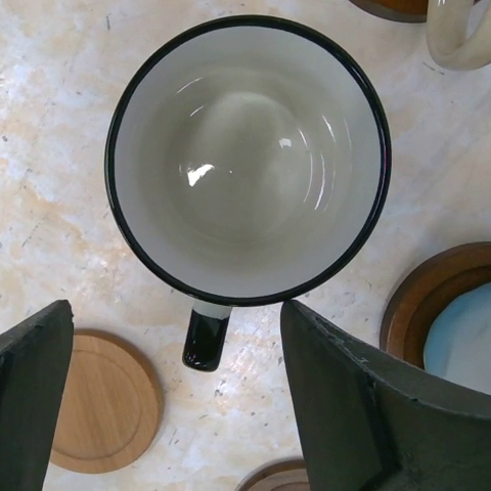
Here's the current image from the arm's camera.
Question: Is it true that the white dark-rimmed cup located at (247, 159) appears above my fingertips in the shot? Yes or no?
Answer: Yes.

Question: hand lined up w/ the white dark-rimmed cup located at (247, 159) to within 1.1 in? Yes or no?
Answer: No.

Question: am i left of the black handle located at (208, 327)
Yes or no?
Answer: Yes.

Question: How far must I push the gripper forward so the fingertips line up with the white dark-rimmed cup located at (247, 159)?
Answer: 4.1 in.

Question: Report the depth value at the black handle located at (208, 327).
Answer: 6.2 in.

